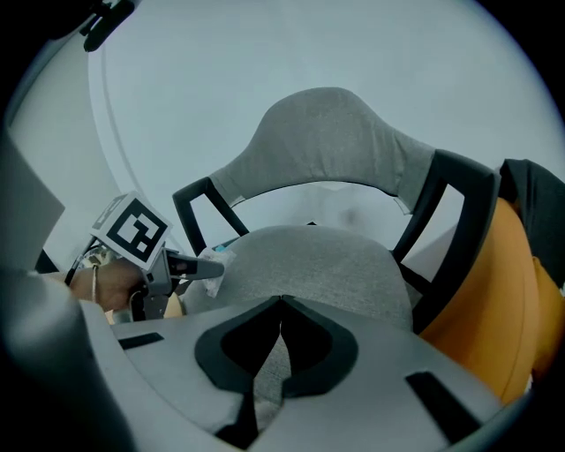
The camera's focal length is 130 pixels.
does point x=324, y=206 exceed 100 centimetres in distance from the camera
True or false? False.
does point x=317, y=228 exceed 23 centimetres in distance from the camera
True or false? True.
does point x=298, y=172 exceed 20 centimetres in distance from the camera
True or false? True.
